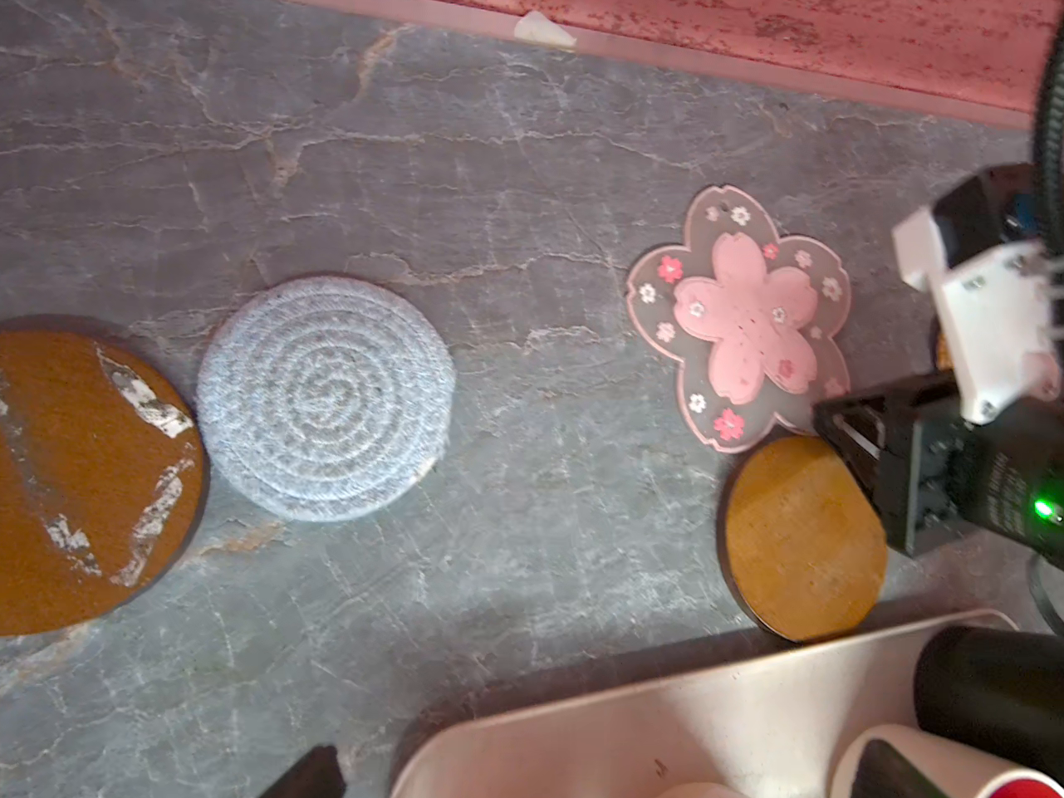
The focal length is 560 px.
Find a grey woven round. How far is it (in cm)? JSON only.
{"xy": [324, 371], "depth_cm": 25.5}
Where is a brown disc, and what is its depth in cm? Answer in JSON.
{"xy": [19, 475], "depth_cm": 21.1}
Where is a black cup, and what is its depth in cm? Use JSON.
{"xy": [1011, 697], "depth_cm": 28.5}
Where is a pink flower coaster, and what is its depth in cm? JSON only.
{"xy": [739, 299], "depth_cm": 33.8}
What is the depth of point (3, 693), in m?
0.209
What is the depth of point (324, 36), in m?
0.284
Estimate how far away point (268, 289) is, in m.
0.255
